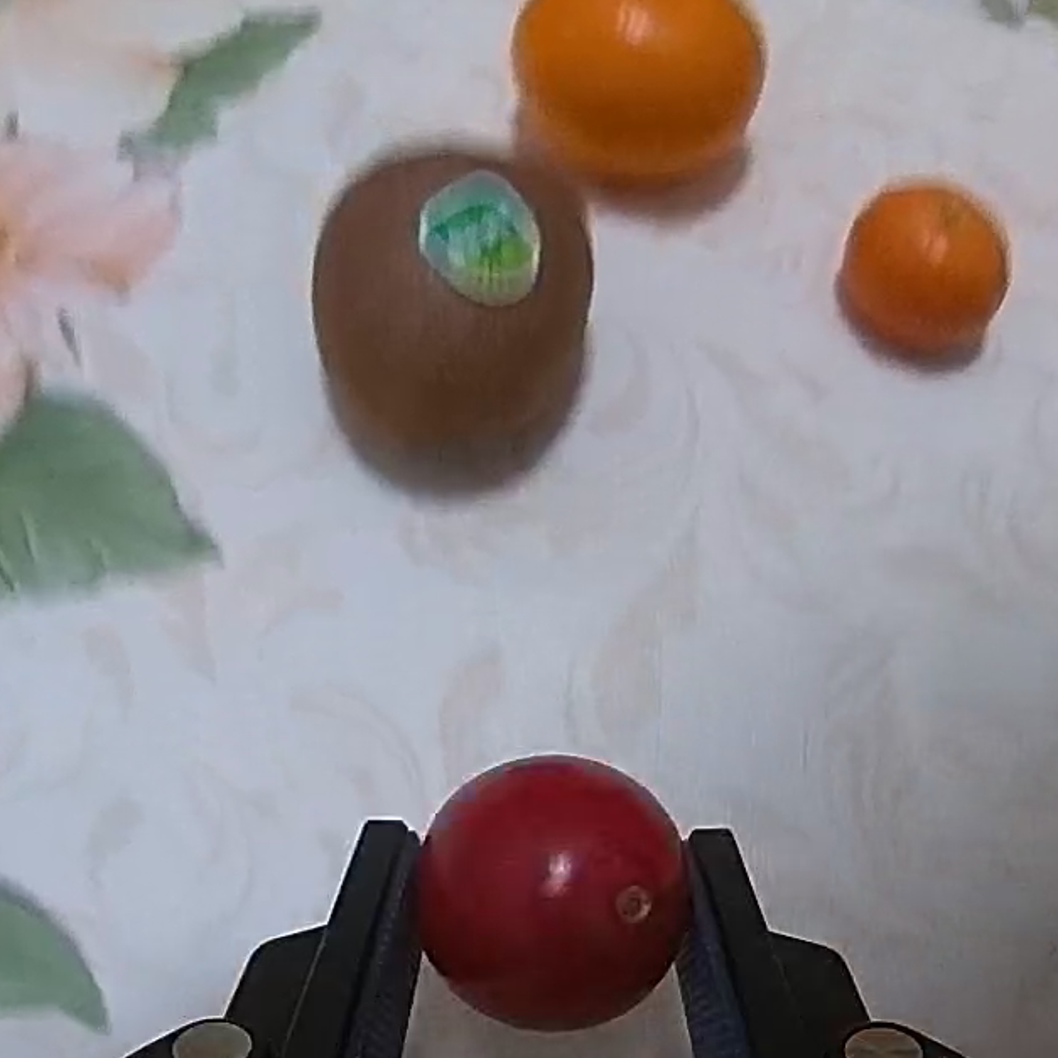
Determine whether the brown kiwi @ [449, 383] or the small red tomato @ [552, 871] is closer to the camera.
The small red tomato.
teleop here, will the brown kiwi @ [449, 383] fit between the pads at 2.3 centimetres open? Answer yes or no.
No.
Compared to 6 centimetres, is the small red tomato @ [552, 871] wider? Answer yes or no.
No.
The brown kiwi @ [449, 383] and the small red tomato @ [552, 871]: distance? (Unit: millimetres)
96 millimetres.
